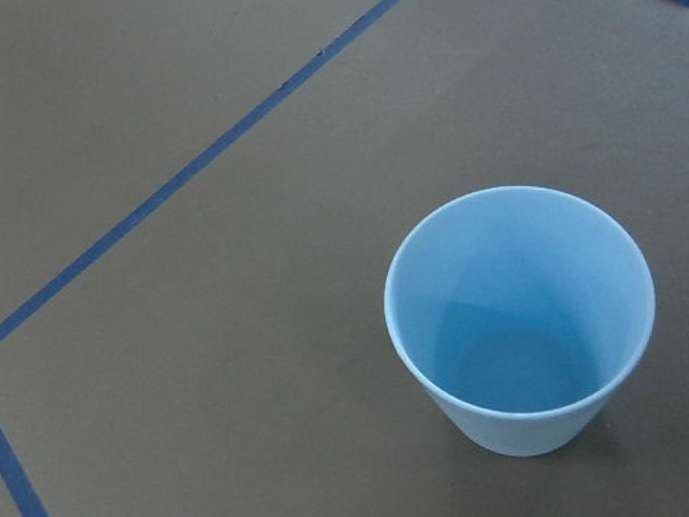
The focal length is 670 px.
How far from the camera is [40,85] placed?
0.44 meters

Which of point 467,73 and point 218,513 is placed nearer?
point 218,513

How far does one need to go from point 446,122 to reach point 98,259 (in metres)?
0.20

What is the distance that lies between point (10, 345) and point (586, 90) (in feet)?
1.05

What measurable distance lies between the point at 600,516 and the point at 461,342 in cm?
7.9

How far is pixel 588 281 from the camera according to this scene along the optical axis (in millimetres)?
235

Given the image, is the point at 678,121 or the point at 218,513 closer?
the point at 218,513

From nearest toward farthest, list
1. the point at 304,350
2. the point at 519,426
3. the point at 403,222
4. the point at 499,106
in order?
the point at 519,426
the point at 304,350
the point at 403,222
the point at 499,106

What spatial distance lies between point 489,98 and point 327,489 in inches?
8.26

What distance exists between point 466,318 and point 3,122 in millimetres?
342

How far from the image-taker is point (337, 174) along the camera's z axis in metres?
0.35

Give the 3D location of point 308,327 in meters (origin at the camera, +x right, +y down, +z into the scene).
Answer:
(-0.017, 0.032, 0.306)

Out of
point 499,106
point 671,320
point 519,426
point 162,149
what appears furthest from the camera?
point 162,149

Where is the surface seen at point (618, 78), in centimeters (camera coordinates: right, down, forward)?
(13.4, -8.9, 33.6)

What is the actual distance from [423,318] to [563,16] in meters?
0.22

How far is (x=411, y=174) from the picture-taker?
335mm

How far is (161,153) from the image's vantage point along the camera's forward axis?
0.38 m

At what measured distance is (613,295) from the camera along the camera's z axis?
22.3 cm

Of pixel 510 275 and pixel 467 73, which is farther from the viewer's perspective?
pixel 467 73

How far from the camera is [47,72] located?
449 millimetres

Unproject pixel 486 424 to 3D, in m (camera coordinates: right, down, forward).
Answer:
(0.043, 0.050, 0.203)

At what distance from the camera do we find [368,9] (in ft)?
1.32

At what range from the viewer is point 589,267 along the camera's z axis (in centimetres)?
22.9
